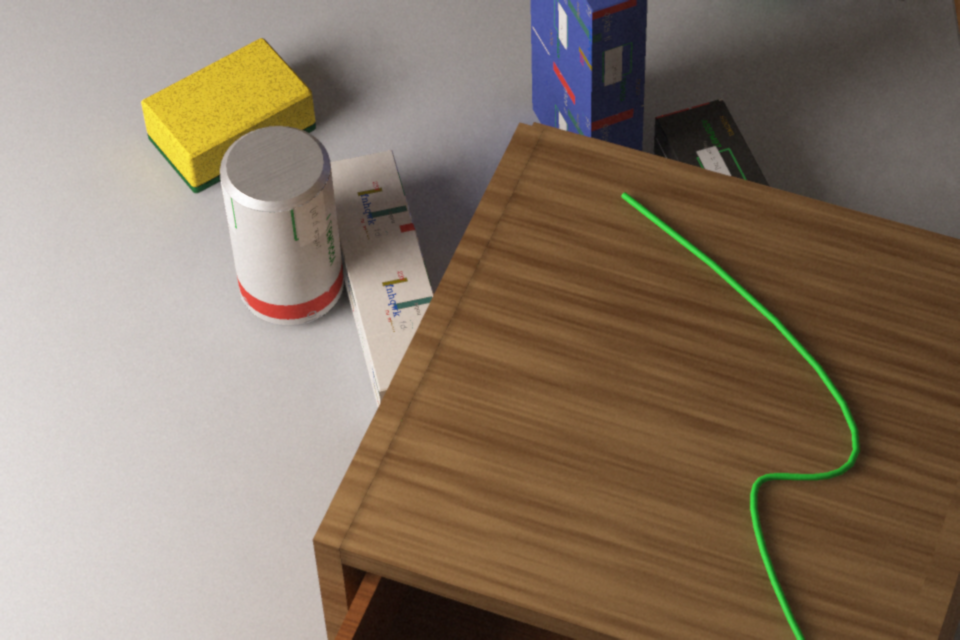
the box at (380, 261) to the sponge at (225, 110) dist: 0.5 ft
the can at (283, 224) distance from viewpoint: 5.0 ft
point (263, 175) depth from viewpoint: 5.0 ft
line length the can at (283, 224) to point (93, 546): 0.7 ft
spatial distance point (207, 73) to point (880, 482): 2.0 ft
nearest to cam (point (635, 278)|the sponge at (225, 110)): point (635, 278)
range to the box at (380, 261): 5.3 ft
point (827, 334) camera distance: 4.5 ft
